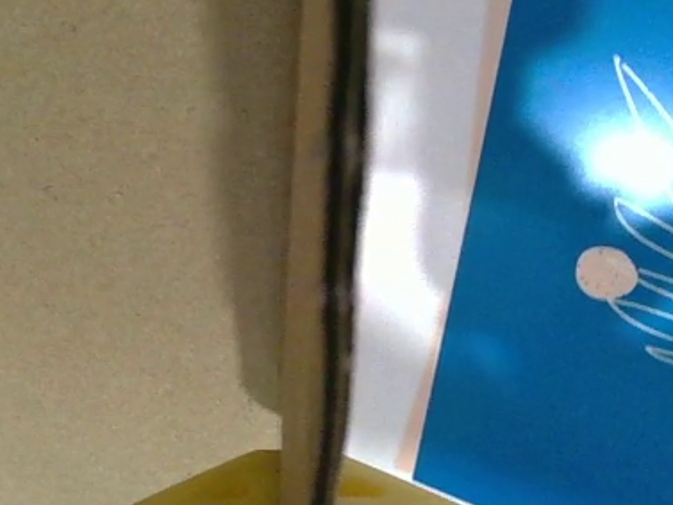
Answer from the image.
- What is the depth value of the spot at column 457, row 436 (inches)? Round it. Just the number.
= 21
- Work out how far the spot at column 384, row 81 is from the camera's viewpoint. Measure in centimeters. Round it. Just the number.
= 44
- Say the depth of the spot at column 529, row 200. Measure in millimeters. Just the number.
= 437
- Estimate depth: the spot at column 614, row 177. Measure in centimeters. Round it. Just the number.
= 41
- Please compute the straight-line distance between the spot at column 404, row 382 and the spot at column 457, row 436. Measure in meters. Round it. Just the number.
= 0.06
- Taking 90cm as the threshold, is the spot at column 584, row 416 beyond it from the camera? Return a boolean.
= false
